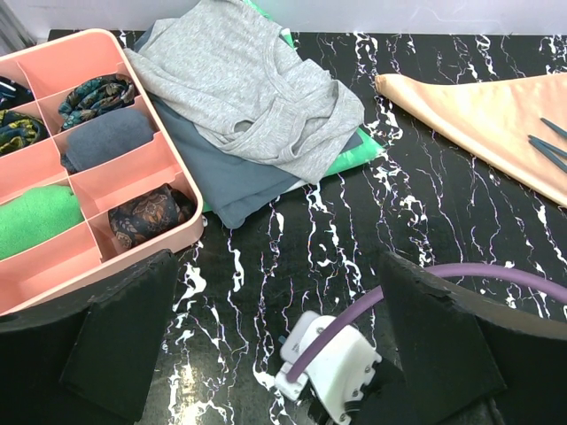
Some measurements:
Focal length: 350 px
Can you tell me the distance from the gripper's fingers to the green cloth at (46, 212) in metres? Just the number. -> 0.314
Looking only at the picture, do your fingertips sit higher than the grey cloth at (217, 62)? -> no
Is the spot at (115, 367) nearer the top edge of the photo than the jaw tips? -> no
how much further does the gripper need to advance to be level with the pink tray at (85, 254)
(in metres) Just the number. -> 0.147
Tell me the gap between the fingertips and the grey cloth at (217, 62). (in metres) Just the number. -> 0.405
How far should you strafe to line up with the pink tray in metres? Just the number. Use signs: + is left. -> +0.237
